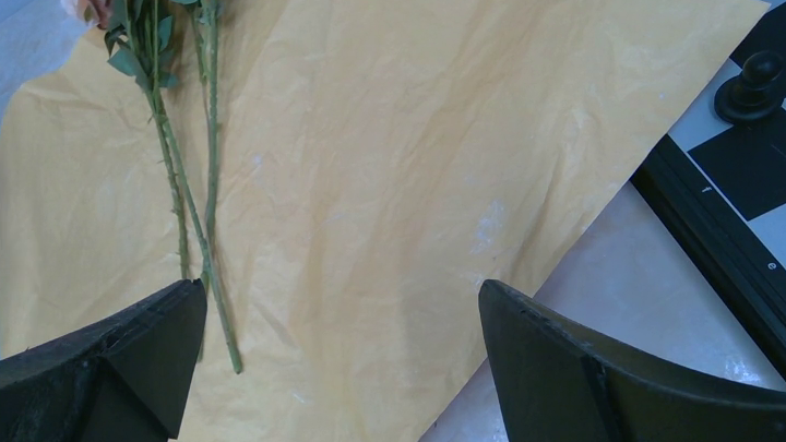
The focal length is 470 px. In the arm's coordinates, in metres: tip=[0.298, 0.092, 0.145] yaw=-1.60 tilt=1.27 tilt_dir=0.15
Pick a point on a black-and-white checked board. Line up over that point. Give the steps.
Black-and-white checked board: pixel (725, 175)
Going straight down, the gripper lands at: (444, 329)
Gap right in the picture: about 0.124 m
Gap up in the picture: about 0.051 m
Picture right, in the arm's axes = (cos(yaw), sin(yaw)) = (cos(-1.60), sin(-1.60)) = (-0.029, -1.000)
Picture up, in the arm's axes = (-sin(yaw), cos(yaw)) = (1.000, -0.029)
Move = gap right * picture right + gap up * picture up = 0.124 * (-0.029, -1.000) + 0.051 * (1.000, -0.029) = (0.047, -0.125) m
New position = tip + move = (0.298, 0.092) + (0.047, -0.125) = (0.345, -0.033) m
Distance to move = sqrt(0.047^2 + (-0.125)^2) = 0.134 m
Already lined up (within 0.02 m)? 0.134 >= 0.02, so no
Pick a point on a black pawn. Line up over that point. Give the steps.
Black pawn: pixel (747, 102)
Going straight down, the gripper lands at: (444, 329)
Gap right in the picture: about 0.134 m
Gap up in the picture: about 0.073 m
Picture right, in the arm's axes = (cos(yaw), sin(yaw)) = (cos(-1.60), sin(-1.60)) = (-0.029, -1.000)
Picture up, in the arm's axes = (-sin(yaw), cos(yaw)) = (1.000, -0.029)
Move = gap right * picture right + gap up * picture up = 0.134 * (-0.029, -1.000) + 0.073 * (1.000, -0.029) = (0.069, -0.136) m
New position = tip + move = (0.298, 0.092) + (0.069, -0.136) = (0.367, -0.044) m
Distance to move = sqrt(0.069^2 + (-0.136)^2) = 0.153 m
Already lined up (within 0.02 m)? 0.153 >= 0.02, so no
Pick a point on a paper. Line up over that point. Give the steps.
Paper: pixel (454, 93)
Going straight down, the gripper lands at: (444, 329)
Gap right in the picture: about 0.015 m
Gap up in the picture: about 0.136 m
Picture right, in the arm's axes = (cos(yaw), sin(yaw)) = (cos(-1.60), sin(-1.60)) = (-0.029, -1.000)
Picture up, in the arm's axes = (-sin(yaw), cos(yaw)) = (1.000, -0.029)
Move = gap right * picture right + gap up * picture up = 0.015 * (-0.029, -1.000) + 0.136 * (1.000, -0.029) = (0.136, -0.019) m
New position = tip + move = (0.298, 0.092) + (0.136, -0.019) = (0.434, 0.073) m
Distance to move = sqrt(0.136^2 + (-0.019)^2) = 0.137 m
Already lined up (within 0.02 m)? 0.137 >= 0.02, so no
